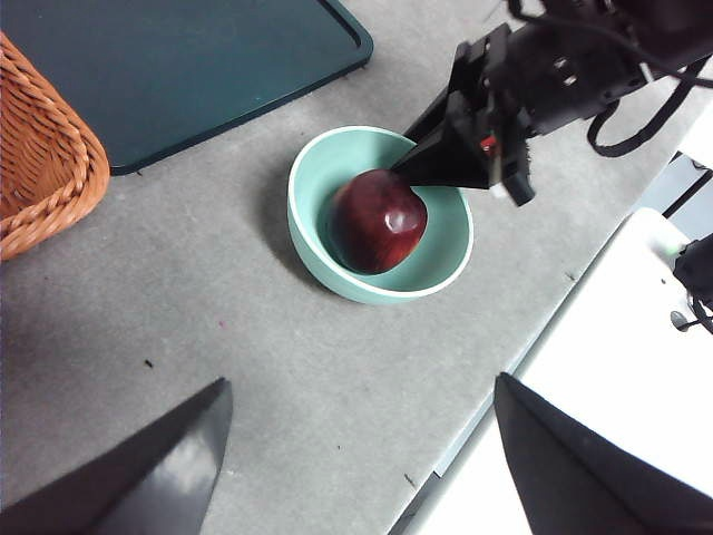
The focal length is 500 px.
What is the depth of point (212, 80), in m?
0.36
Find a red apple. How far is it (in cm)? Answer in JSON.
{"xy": [377, 216], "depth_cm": 30.5}
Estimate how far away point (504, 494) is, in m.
0.31
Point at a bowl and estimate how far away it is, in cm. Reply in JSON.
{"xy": [342, 153], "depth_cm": 34.2}
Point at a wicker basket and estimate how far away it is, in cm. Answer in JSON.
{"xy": [52, 158], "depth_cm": 25.0}
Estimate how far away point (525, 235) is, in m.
0.42
